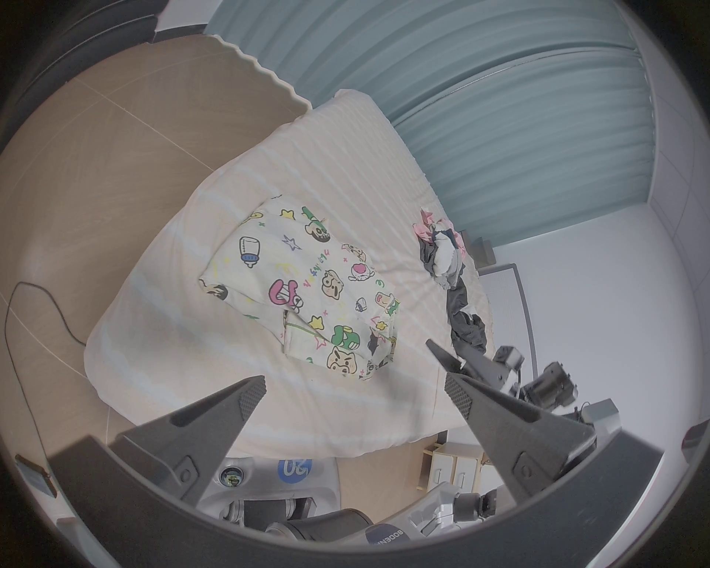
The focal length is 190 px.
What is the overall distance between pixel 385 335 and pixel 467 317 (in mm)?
649

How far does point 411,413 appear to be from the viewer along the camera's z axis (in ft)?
1.400

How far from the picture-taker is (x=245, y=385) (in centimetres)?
7.3

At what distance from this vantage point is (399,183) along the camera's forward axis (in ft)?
2.403

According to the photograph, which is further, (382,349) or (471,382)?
(382,349)

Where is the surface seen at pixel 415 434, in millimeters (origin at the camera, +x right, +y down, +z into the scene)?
(169, 420, 438)

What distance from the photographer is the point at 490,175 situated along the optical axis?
49.61 inches

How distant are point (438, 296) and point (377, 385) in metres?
0.513

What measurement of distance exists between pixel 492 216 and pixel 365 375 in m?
2.070

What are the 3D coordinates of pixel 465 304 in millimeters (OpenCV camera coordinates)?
(585, 105, 924)

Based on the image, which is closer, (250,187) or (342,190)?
(250,187)

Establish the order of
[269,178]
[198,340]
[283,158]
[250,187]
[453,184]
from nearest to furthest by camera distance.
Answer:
[198,340] → [250,187] → [269,178] → [283,158] → [453,184]

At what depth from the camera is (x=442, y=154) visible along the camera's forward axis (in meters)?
1.242

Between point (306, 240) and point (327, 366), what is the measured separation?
182mm

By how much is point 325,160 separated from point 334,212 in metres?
0.149

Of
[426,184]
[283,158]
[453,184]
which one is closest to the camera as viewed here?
[283,158]

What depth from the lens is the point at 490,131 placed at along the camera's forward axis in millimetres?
964

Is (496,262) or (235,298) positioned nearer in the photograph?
(235,298)

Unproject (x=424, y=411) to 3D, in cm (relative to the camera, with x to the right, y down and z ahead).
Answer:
(20.2, 37.0, 47.7)

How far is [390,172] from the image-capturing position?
0.690 m

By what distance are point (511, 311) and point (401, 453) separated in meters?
1.541

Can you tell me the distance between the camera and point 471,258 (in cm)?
174.9

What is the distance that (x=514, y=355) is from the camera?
21.7cm
